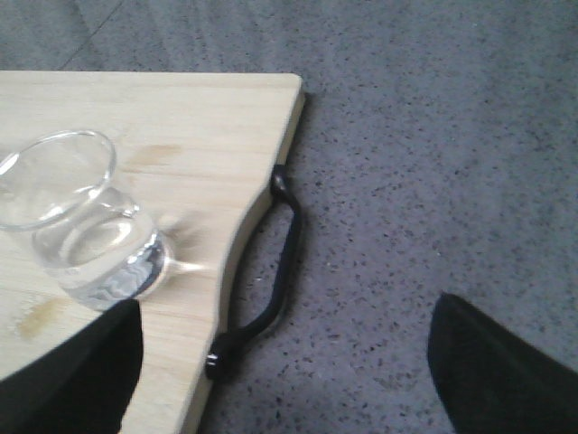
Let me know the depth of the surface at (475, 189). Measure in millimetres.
~225mm

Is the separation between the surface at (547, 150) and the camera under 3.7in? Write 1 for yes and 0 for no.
0

